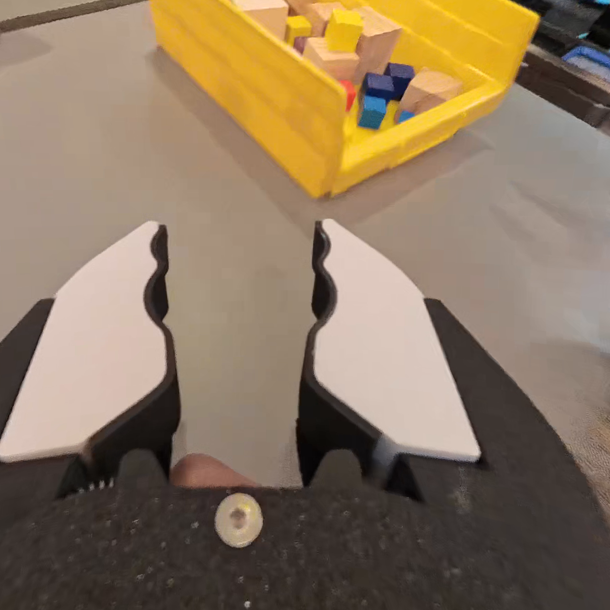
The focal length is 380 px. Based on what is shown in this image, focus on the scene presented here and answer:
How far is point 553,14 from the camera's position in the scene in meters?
2.215

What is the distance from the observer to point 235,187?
0.957 feet

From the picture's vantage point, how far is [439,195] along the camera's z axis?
1.095 ft

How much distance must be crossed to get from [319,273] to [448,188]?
0.281 meters

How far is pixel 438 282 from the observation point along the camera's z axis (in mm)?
291

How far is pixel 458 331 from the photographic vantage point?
0.295 feet

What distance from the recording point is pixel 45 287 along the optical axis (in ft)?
0.726

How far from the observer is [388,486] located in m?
0.073

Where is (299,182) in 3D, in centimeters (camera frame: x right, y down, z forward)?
(-0.6, -10.3, 30.2)

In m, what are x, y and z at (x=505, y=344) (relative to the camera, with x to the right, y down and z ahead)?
(0.125, 0.020, 0.279)

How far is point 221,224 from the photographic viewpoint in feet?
0.896

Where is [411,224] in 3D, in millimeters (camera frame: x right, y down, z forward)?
(80, -68, 312)

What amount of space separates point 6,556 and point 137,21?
1.670 feet

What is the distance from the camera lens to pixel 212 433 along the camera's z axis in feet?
0.693

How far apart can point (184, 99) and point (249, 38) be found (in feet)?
0.382
